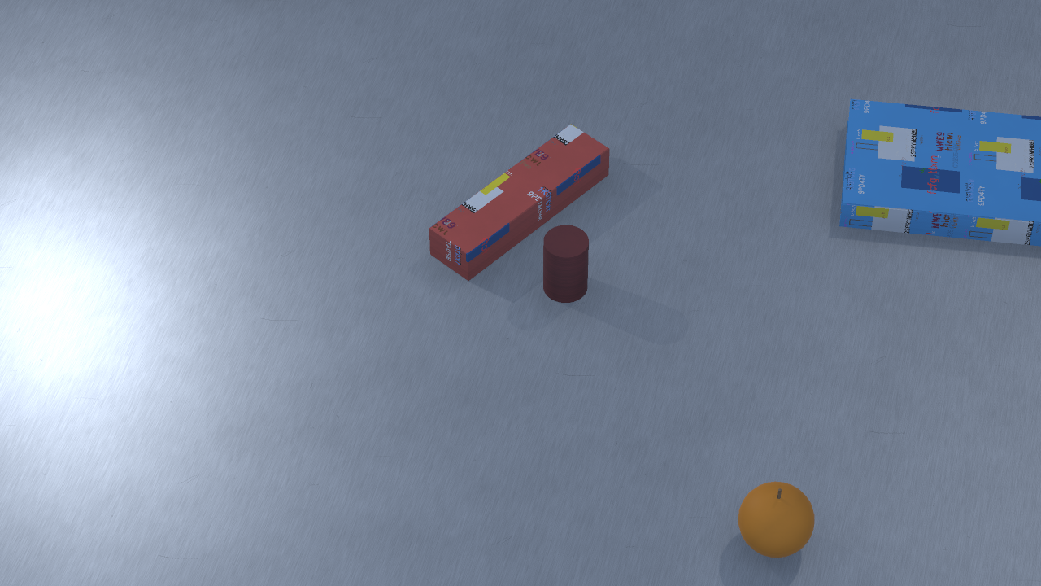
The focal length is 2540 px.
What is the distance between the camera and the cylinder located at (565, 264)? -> 7.2 ft
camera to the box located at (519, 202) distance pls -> 7.4 ft
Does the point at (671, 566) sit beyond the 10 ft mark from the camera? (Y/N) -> N
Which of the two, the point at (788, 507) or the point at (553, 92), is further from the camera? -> The point at (553, 92)
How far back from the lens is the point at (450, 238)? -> 7.3 ft
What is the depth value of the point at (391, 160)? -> 7.7 ft
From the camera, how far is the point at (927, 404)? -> 7.0 ft
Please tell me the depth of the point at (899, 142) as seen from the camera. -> 7.6 ft
